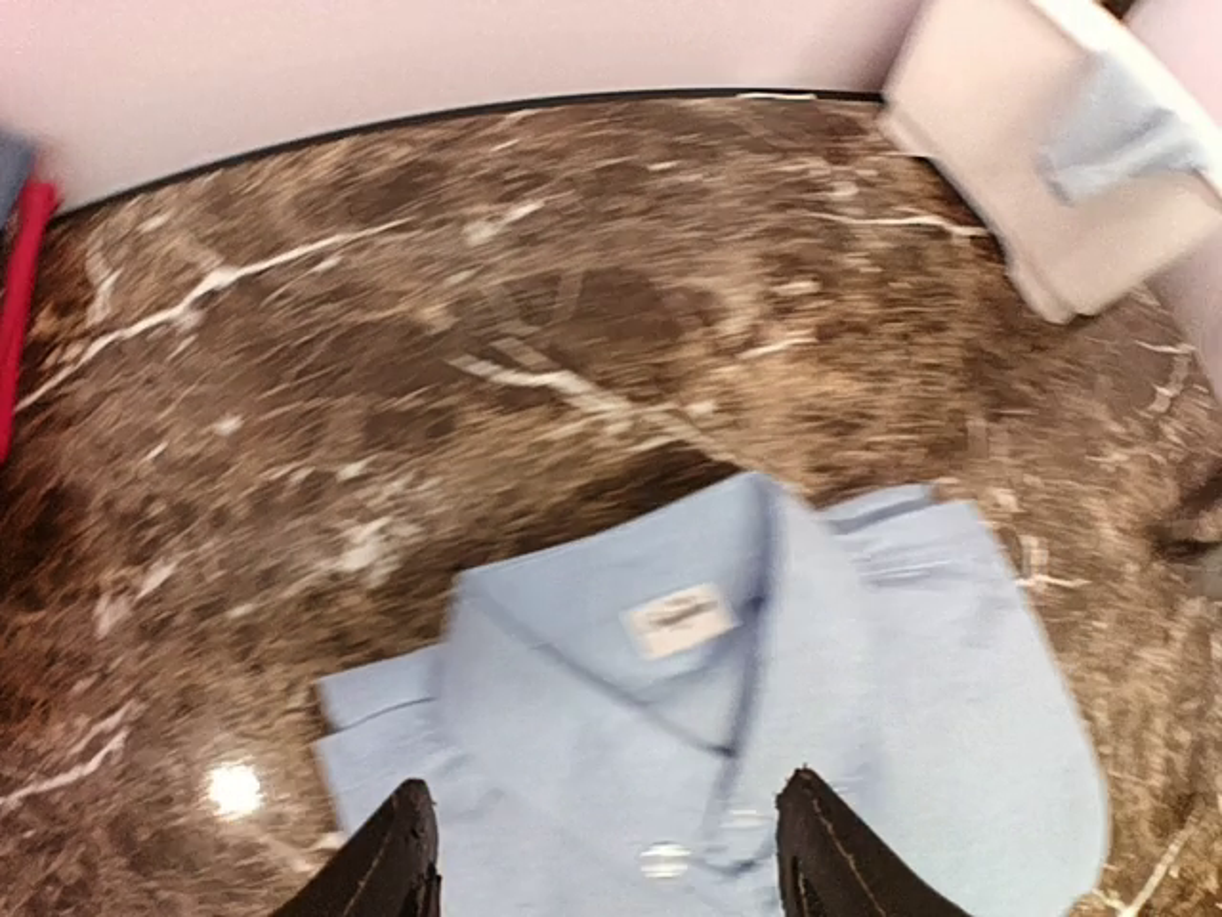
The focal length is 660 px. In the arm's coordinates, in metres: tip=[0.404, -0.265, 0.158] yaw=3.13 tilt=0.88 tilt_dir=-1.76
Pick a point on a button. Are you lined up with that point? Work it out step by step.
Button: at (663, 860)
Where the gripper would land if it went straight down: (535, 780)
Gap right in the image ≈ 0.043 m
Gap up in the image ≈ -0.029 m
Image right, in the arm's axes = (cos(yaw), sin(yaw)) = (cos(3.13), sin(3.13)) = (-1.000, 0.012)
Image up, in the arm's axes = (-sin(yaw), cos(yaw)) = (-0.012, -1.000)
Move = gap right × image right + gap up × image up = 0.043 × (-1.000, 0.012) + (-0.029) × (-0.012, -1.000) = (-0.043, 0.030) m
Goal = tip + move = (0.404, -0.265) + (-0.043, 0.030) = (0.361, -0.235) m
Length of the move = √((-0.043)² + 0.030²) = 0.052 m
Lined up (within 0.02 m)? 0.052 ≥ 0.02, so no
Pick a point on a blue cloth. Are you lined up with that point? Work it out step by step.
Blue cloth: at (592, 768)
Where the gripper would land if it went straight down: (535, 780)
Gap right in the image ≈ 0.018 m
Gap up in the image ≈ 0.003 m
Image right, in the arm's axes = (cos(yaw), sin(yaw)) = (cos(3.13), sin(3.13)) = (-1.000, 0.012)
Image up, in the arm's axes = (-sin(yaw), cos(yaw)) = (-0.012, -1.000)
Move = gap right × image right + gap up × image up = 0.018 × (-1.000, 0.012) + 0.003 × (-0.012, -1.000) = (-0.018, -0.003) m
Goal = tip + move = (0.404, -0.265) + (-0.018, -0.003) = (0.386, -0.268) m
Length of the move = √((-0.018)² + (-0.003)²) = 0.018 m
Lined up (within 0.02 m)? 0.018 < 0.02, so yes
